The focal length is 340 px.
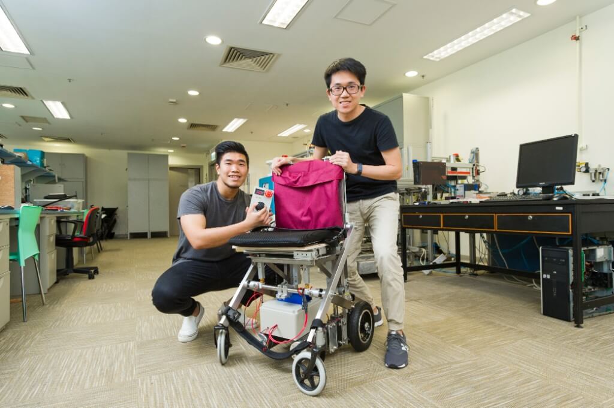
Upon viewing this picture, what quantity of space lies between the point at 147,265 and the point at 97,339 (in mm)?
2950

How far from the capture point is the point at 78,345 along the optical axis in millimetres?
1837

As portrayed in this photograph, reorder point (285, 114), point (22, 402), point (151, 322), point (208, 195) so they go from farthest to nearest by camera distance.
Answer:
point (285, 114) > point (151, 322) > point (208, 195) > point (22, 402)

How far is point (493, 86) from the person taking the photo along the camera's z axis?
4.41m

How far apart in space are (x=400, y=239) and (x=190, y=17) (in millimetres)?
3223

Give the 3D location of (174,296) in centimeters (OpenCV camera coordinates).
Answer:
(-65, 45, 164)

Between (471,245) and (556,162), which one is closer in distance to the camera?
(556,162)

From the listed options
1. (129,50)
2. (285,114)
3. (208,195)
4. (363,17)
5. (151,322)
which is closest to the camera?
(208,195)

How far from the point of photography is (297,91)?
5660 mm

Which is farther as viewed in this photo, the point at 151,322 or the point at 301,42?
the point at 301,42

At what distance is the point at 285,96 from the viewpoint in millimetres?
5852

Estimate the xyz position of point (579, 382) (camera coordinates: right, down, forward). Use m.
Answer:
(1.09, 0.71, 1.34)

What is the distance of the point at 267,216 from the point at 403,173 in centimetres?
358

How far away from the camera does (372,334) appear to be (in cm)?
168

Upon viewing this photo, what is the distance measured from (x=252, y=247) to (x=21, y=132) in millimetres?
9873

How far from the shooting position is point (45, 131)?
26.7 feet

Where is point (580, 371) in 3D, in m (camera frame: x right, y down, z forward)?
(1.16, 0.71, 1.42)

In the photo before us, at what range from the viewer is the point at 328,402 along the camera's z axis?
1223mm

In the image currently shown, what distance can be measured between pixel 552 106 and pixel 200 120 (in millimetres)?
6225

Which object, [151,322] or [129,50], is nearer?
[151,322]

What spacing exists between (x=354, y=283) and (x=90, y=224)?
3703 millimetres

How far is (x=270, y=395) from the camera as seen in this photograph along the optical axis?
4.18ft

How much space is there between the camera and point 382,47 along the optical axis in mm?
4121
